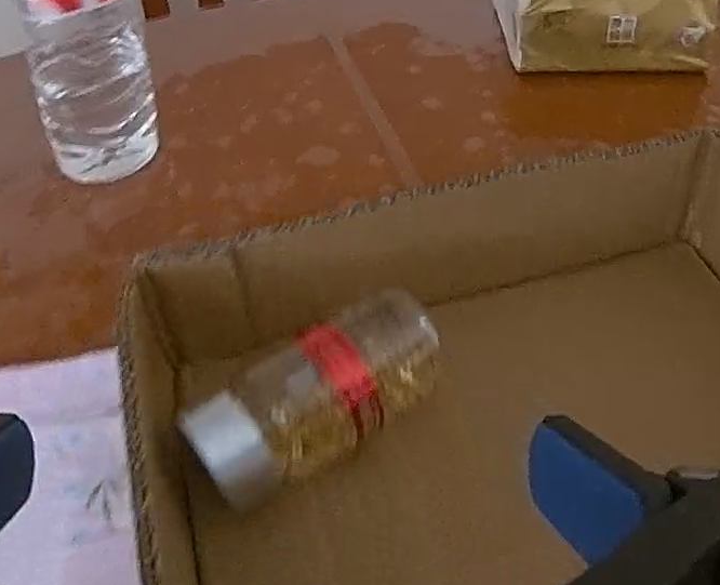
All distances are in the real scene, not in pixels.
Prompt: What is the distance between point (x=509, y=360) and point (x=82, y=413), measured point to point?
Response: Between point (x=509, y=360) and point (x=82, y=413), the distance is 17.3 centimeters.

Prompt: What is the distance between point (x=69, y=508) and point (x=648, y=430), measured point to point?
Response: Between point (x=69, y=508) and point (x=648, y=430), the distance is 21.9 centimeters.

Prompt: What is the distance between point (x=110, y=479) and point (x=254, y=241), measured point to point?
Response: Between point (x=110, y=479) and point (x=254, y=241), the distance is 10.7 centimeters.

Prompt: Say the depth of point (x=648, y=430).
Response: Along the camera's viewing axis, point (x=648, y=430) is 29.0 centimeters out.

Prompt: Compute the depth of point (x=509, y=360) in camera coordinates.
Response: Point (x=509, y=360) sits 31.6 centimeters from the camera.

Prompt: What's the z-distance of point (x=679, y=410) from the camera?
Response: Measured from the camera, point (x=679, y=410) is 29.5 centimeters away.

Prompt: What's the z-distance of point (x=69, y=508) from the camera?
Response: The z-distance from the camera to point (x=69, y=508) is 28.3 centimeters.

